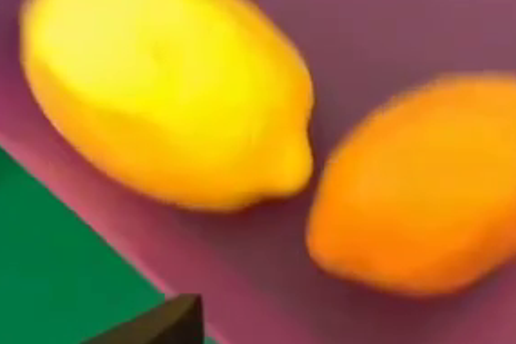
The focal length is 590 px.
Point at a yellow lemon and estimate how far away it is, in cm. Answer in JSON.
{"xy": [167, 78], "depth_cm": 15.4}
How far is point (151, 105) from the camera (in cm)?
15.3
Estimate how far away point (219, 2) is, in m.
0.16
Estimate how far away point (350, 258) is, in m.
0.17
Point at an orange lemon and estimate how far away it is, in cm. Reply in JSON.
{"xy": [444, 183], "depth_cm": 15.3}
